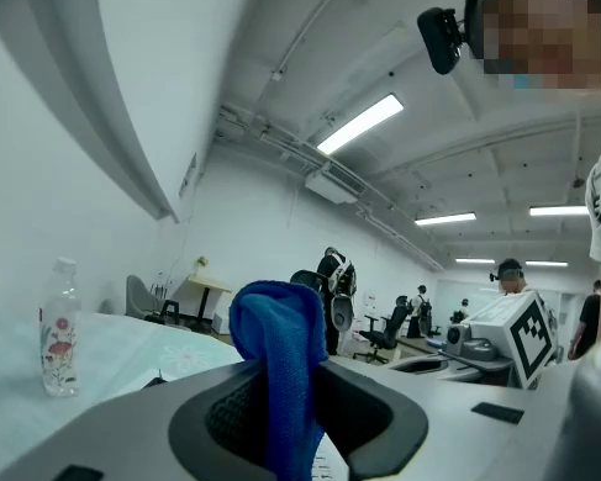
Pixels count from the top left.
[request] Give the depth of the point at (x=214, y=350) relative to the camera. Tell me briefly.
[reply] That's 1.7 feet.
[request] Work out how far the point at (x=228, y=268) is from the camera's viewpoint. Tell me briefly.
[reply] Somewhere near 9.1 feet.
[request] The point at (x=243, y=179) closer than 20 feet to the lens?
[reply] yes
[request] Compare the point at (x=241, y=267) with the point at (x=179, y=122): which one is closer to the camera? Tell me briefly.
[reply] The point at (x=179, y=122), I think.
